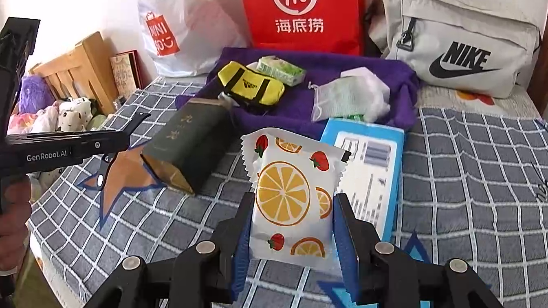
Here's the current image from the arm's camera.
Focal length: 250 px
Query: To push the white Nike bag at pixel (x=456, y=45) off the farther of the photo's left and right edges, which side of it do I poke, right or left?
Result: Right.
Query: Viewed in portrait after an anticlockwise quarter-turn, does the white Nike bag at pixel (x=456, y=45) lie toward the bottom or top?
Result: Top.
